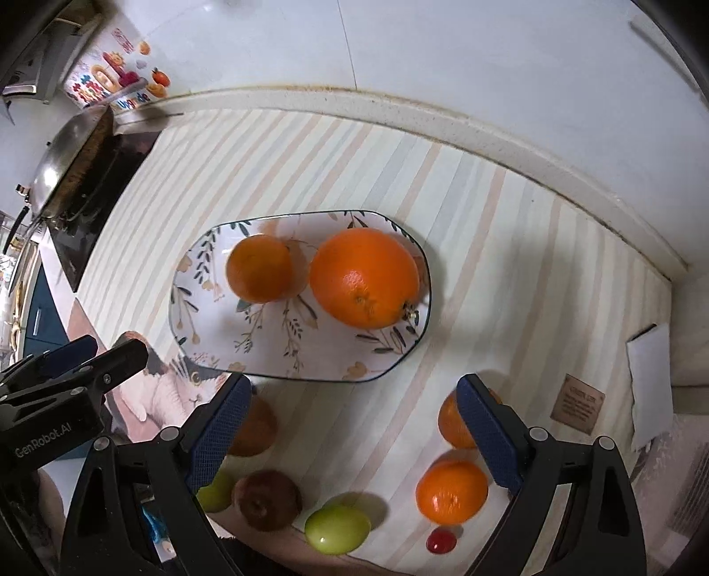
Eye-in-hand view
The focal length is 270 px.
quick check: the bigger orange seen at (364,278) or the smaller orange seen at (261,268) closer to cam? The bigger orange
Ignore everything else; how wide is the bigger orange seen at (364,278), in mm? 80 mm
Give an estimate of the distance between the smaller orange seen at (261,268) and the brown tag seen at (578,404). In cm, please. 34.7 cm
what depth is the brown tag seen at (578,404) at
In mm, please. 202 mm
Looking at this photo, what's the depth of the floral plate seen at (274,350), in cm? 25.3 cm
